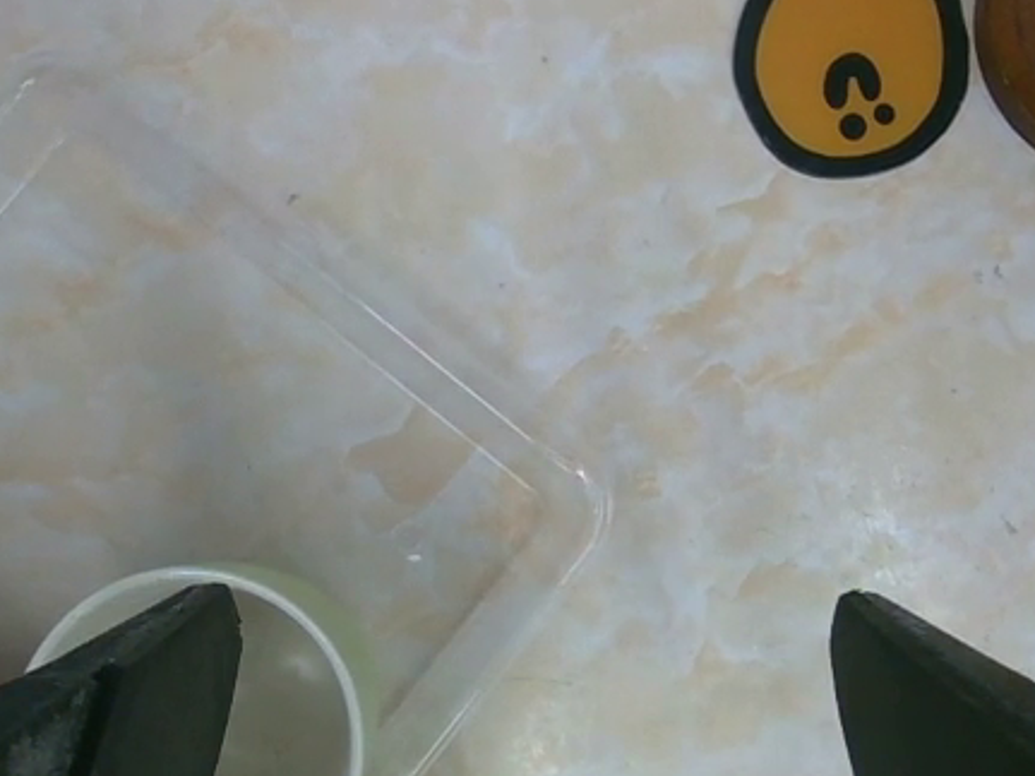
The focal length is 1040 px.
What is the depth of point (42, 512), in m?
0.339
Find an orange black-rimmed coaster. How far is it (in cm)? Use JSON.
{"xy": [851, 30], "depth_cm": 36.0}
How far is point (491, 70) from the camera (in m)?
0.355
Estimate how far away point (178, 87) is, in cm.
35.0
